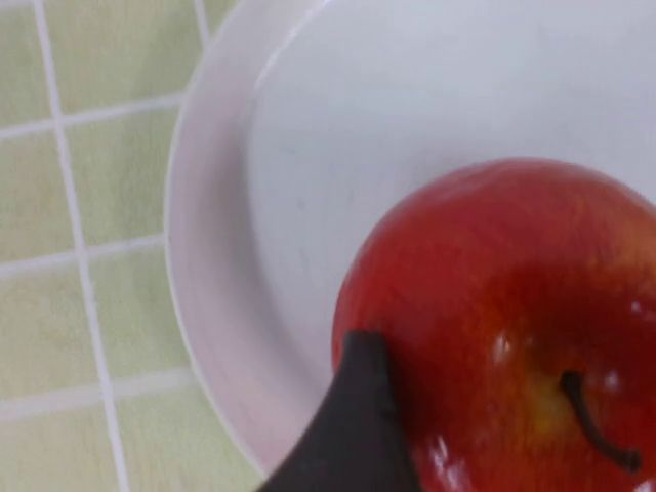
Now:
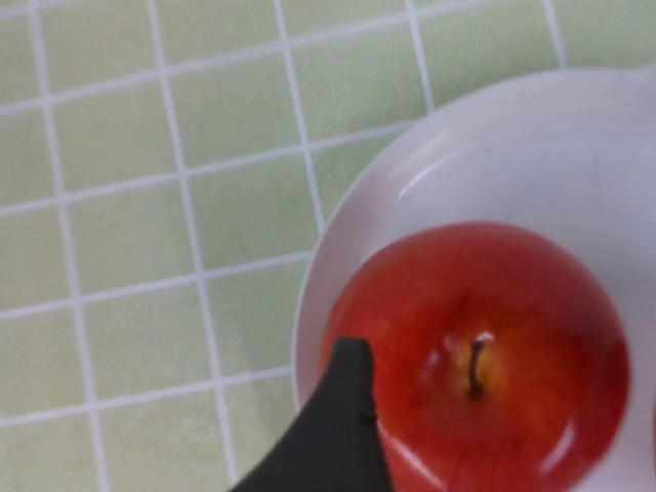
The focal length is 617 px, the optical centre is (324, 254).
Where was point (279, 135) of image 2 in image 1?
out of view
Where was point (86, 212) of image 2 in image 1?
out of view
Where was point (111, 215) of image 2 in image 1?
out of view
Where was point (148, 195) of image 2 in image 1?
out of view
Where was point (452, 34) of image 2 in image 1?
out of view
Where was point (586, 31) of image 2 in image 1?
out of view
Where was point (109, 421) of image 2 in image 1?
out of view
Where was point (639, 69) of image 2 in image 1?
out of view
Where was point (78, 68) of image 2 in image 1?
out of view
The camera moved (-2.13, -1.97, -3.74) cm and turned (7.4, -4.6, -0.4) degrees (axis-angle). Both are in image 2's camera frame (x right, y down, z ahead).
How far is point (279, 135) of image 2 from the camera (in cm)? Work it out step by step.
Same point in image 1: out of view, so can't triangulate
Estimated depth ~ 28.2 cm
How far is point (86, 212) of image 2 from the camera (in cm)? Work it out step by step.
Same point in image 1: out of view, so can't triangulate
Estimated depth ~ 29.4 cm
